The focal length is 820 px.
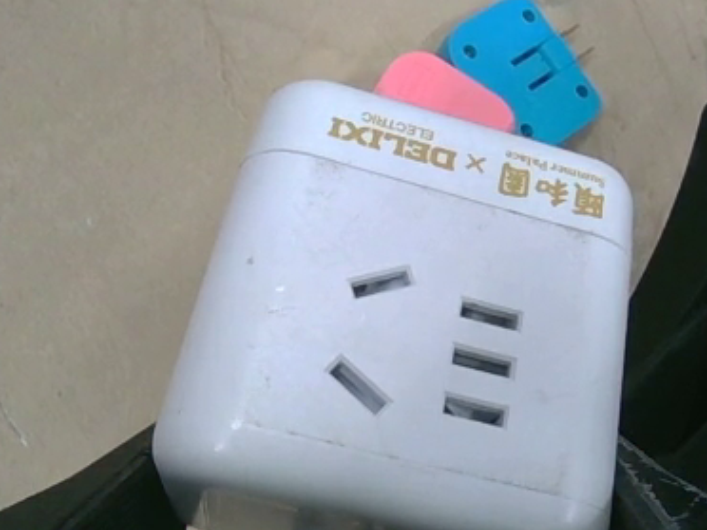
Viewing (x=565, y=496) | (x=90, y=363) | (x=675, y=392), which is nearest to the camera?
(x=565, y=496)

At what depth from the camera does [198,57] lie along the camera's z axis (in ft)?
1.05

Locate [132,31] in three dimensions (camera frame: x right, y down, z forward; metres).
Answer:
(-0.082, -0.087, 0.315)

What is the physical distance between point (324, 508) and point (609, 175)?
0.06 m

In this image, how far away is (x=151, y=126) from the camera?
1.010 ft

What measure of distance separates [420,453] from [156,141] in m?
0.24

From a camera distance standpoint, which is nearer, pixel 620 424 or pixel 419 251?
pixel 419 251

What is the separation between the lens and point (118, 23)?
314 mm

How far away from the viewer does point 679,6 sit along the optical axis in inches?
15.64

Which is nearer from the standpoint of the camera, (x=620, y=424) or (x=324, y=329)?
(x=324, y=329)

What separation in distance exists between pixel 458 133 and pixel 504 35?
248 mm

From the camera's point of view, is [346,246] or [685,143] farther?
[685,143]

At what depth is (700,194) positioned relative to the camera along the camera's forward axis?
0.521 ft

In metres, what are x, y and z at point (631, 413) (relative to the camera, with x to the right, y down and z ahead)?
(0.059, 0.031, 0.168)

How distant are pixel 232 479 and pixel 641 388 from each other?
0.340 feet

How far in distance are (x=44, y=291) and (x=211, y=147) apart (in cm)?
7.9

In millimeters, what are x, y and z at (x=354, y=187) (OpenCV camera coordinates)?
(0, -10, 107)

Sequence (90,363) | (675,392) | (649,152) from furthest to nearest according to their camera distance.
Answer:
1. (649,152)
2. (90,363)
3. (675,392)

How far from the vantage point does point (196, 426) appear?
0.304ft

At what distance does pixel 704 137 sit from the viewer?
158 mm

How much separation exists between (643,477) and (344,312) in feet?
0.14

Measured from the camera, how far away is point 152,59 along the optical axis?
31.4cm

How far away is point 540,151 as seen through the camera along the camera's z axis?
0.372 feet
